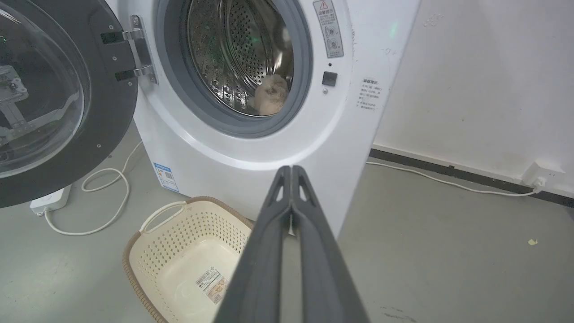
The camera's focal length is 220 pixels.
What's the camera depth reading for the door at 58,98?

About 33.5 cm.

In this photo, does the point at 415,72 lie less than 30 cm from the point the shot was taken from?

No.

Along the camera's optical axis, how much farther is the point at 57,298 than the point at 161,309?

About 9.2 cm.

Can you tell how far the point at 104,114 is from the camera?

About 45.1 cm.

